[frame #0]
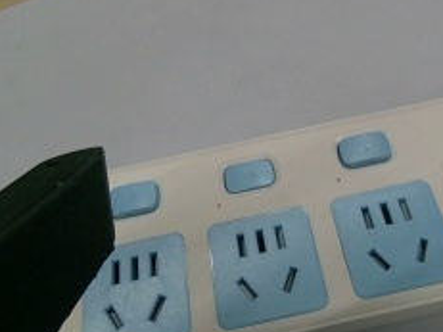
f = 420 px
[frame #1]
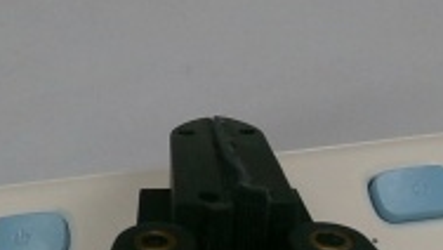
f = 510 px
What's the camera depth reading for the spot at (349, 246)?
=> Approx. 7.2 cm
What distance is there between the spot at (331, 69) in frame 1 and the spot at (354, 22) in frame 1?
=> Approx. 2.4 cm
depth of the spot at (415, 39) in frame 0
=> Approx. 19.8 cm
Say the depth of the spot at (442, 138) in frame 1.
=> Approx. 12.2 cm
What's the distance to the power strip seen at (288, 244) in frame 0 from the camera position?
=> Approx. 13.3 cm
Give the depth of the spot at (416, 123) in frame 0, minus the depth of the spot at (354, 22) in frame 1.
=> -4.3 cm
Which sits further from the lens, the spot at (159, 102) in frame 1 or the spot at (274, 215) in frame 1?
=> The spot at (159, 102) in frame 1
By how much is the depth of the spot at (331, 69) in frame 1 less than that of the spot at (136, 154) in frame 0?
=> 2.8 cm
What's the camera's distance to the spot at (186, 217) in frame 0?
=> Approx. 14.6 cm
